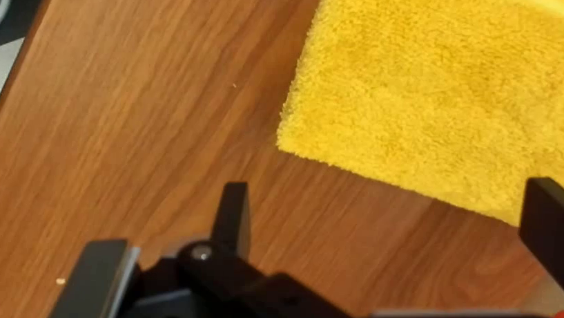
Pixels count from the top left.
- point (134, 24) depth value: 0.269 m
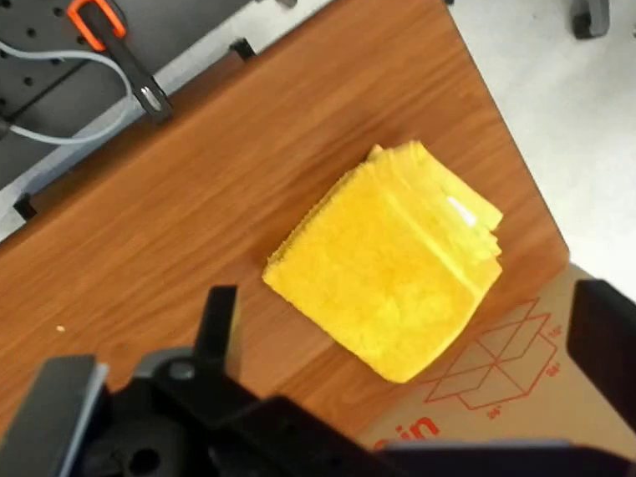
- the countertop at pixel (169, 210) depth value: 0.491 m
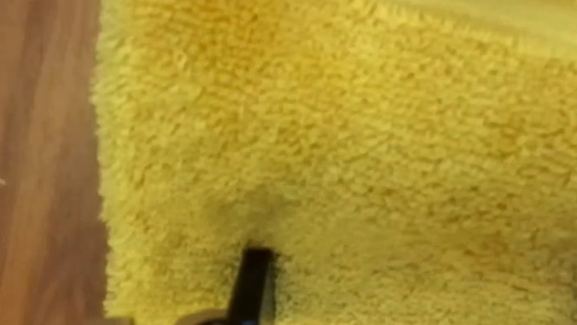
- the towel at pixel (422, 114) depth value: 0.145 m
